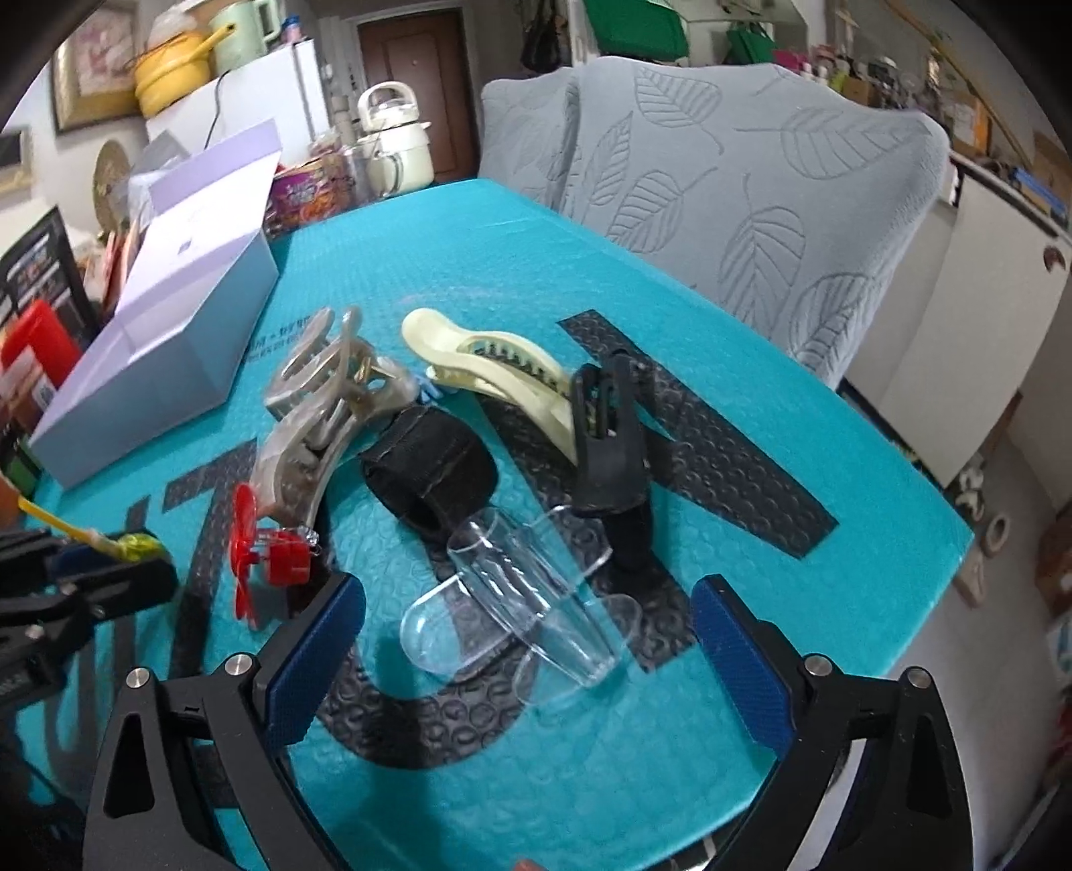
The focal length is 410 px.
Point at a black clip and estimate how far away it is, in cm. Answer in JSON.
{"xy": [612, 488], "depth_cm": 10.9}
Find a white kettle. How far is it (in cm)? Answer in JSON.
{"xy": [392, 143], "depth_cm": 42.8}
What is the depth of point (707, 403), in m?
0.164
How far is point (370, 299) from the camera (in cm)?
26.5
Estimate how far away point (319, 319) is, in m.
0.180
